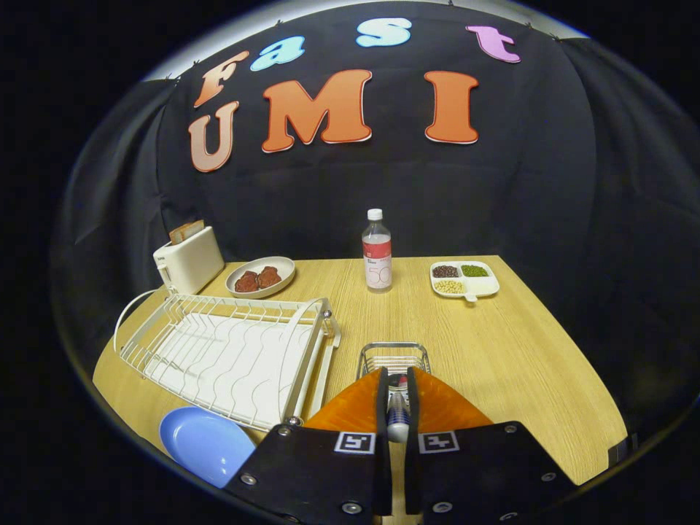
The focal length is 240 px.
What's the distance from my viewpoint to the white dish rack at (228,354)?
Roughly 35.0 cm
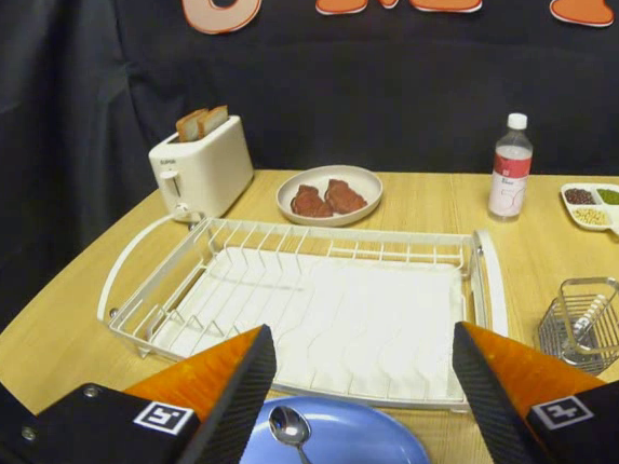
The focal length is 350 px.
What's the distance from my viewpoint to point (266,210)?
Roughly 63.8 cm
